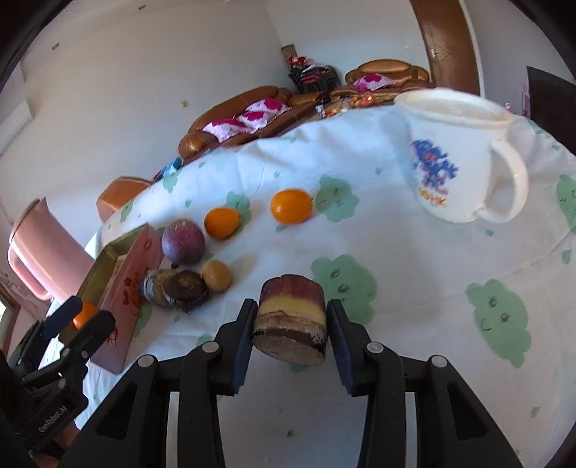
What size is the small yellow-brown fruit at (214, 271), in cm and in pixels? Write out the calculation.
Real span ≈ 2.8 cm
Edges: (207, 262), (226, 288)
Span in pixels = sqrt((226 - 207)^2 + (288 - 262)^2) = 32 px
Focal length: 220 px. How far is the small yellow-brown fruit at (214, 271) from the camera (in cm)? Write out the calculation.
Distance = focal length * real span / span in pixels = 220 * 2.8 / 32 = 19.2 cm
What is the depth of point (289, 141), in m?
0.249
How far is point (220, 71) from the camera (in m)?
2.325
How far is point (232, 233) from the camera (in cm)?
24.5
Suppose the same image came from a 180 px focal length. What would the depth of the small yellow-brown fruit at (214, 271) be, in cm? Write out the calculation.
Distance = focal length * real span / span in pixels = 180 * 2.8 / 32 = 15.7 cm
